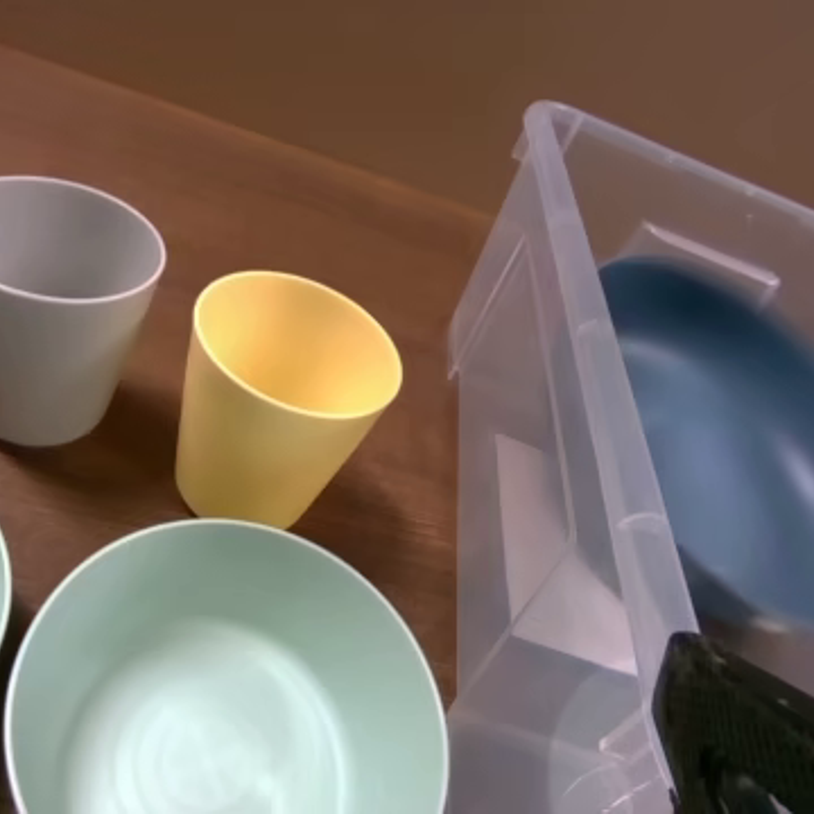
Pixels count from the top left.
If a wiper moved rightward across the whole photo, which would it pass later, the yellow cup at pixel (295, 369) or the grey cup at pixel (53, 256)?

The yellow cup.

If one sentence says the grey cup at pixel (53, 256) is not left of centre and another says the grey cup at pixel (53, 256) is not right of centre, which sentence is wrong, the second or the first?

The first.

